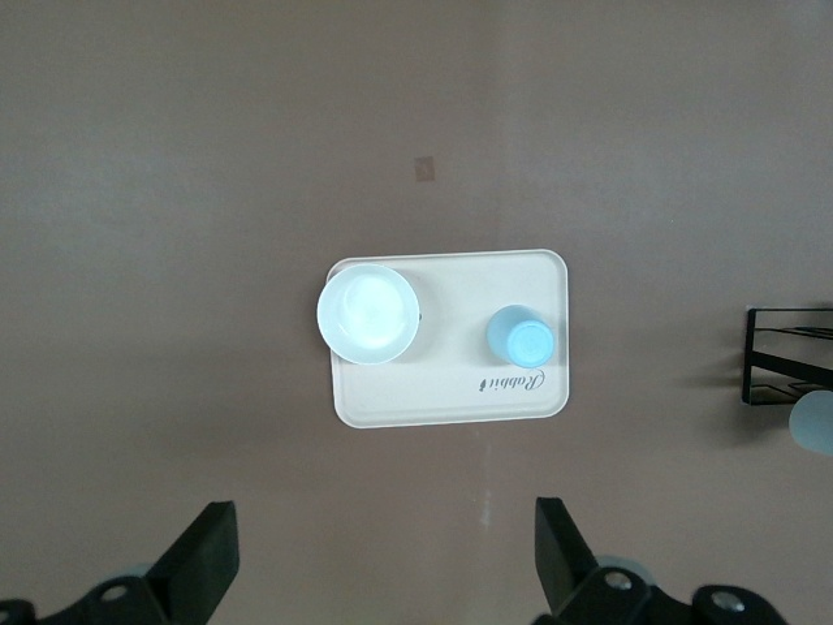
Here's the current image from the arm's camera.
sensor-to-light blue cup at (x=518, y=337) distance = 568mm
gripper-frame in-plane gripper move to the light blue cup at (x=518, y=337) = Right 120mm / up 5mm
